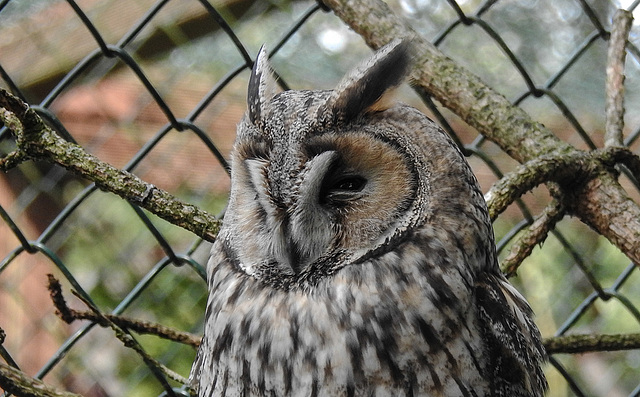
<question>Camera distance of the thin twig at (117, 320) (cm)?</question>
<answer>45.0 cm.</answer>
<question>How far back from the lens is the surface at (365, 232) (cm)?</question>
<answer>41.5 cm from the camera.</answer>
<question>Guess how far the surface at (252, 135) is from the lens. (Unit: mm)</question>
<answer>Estimated at 410 mm.</answer>
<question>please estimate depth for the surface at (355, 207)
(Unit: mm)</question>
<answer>That's 411 mm.</answer>
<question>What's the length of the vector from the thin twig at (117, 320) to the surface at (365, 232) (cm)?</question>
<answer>I'd say 10.7 cm.</answer>
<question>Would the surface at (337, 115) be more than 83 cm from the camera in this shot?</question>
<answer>no</answer>
